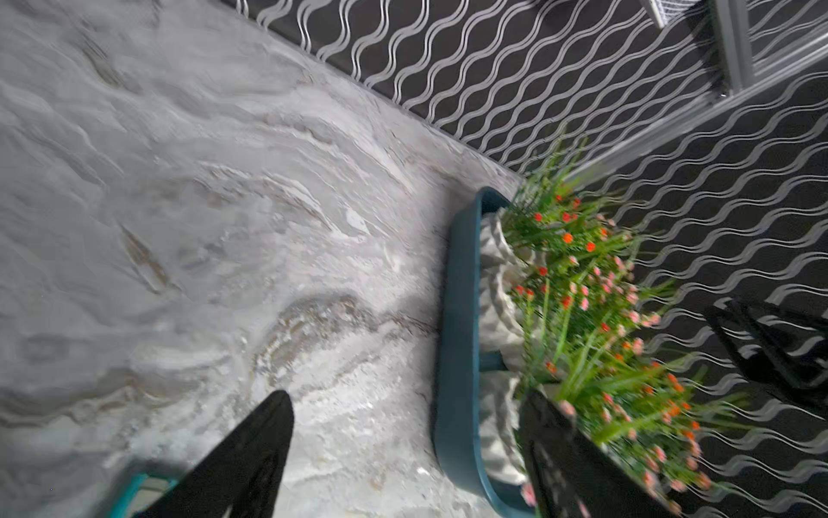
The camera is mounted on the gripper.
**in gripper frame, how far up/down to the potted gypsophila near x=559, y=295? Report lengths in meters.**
0.103 meters down

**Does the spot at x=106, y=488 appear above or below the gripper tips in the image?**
Below

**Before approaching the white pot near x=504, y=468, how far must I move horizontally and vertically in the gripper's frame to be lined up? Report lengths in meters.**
0.086 meters right and 0.192 meters down

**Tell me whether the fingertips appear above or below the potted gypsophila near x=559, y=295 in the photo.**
Below

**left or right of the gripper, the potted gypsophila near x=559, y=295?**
Right

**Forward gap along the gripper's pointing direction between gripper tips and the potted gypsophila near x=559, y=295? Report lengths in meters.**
0.199 meters

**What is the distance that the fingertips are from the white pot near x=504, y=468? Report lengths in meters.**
0.226 meters

